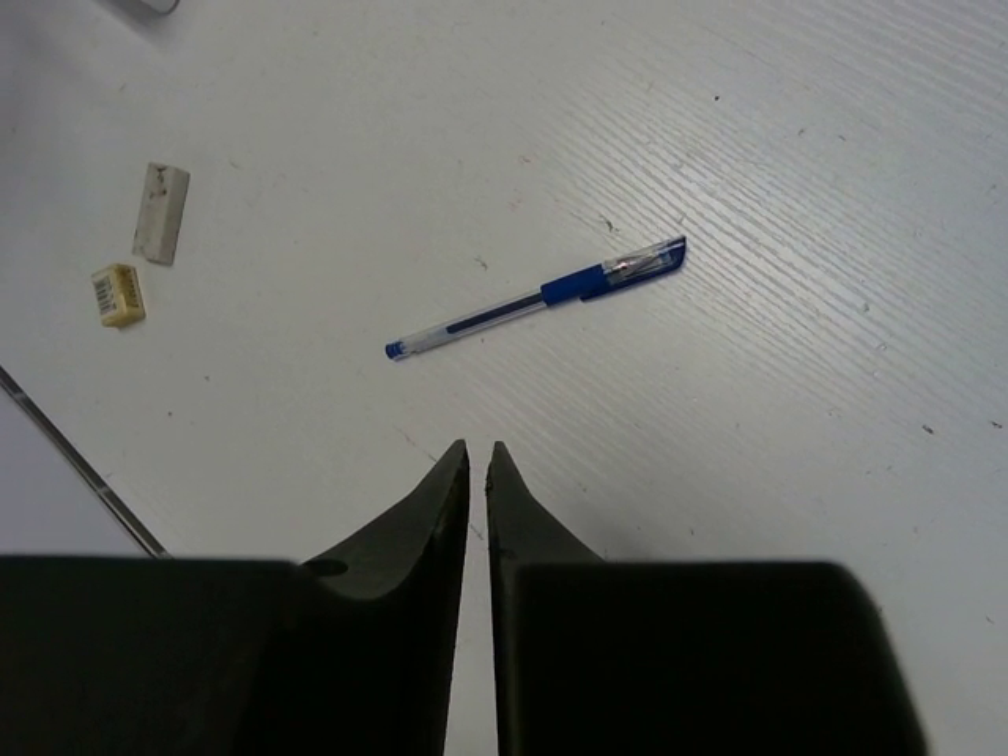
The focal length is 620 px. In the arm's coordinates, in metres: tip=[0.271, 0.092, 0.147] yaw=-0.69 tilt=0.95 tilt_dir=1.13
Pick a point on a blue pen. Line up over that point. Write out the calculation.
Blue pen: pixel (624, 271)
Where the gripper would land: (589, 431)
Gap right in the image ≈ 0.017 m
Gap up in the image ≈ 0.069 m
Image right, in the arm's axes = (cos(yaw), sin(yaw)) = (cos(-0.69), sin(-0.69)) = (0.771, -0.637)
Image up, in the arm's axes = (-sin(yaw), cos(yaw)) = (0.637, 0.771)
Move = gap right · image right + gap up · image up = 0.017 · (0.771, -0.637) + 0.069 · (0.637, 0.771) = (0.057, 0.042) m
Goal = tip + move = (0.271, 0.092) + (0.057, 0.042) = (0.328, 0.134) m
Length of the move = √(0.057² + 0.042²) = 0.071 m
Lined up to begin with (within 0.02 m)? 0.071 ≥ 0.02, so no
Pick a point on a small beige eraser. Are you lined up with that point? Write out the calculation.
Small beige eraser: pixel (166, 185)
Where the gripper would land: (589, 431)
Gap right in the image ≈ -0.239 m
Gap up in the image ≈ 0.134 m
Image right, in the arm's axes = (cos(yaw), sin(yaw)) = (cos(-0.69), sin(-0.69)) = (0.771, -0.637)
Image up, in the arm's axes = (-sin(yaw), cos(yaw)) = (0.637, 0.771)
Move = gap right · image right + gap up · image up = -0.239 · (0.771, -0.637) + 0.134 · (0.637, 0.771) = (-0.099, 0.256) m
Goal = tip + move = (0.271, 0.092) + (-0.099, 0.256) = (0.172, 0.348) m
Length of the move = √((-0.099)² + 0.256²) = 0.274 m
Lined up (within 0.02 m)? 0.274 ≥ 0.02, so no
